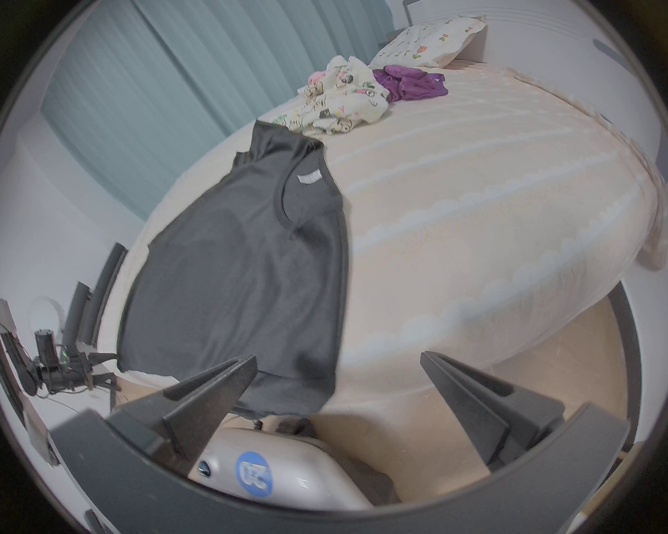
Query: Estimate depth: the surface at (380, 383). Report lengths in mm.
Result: 112 mm, roughly.
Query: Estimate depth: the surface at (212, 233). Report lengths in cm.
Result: Depth: 25.3 cm.
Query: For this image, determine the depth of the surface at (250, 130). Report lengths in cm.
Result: It's 68.3 cm away.
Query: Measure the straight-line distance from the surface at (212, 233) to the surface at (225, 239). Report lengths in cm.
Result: Around 5.2 cm.
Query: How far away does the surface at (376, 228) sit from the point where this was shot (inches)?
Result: Close to 5.8 in.
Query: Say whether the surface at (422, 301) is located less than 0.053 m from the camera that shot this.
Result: no
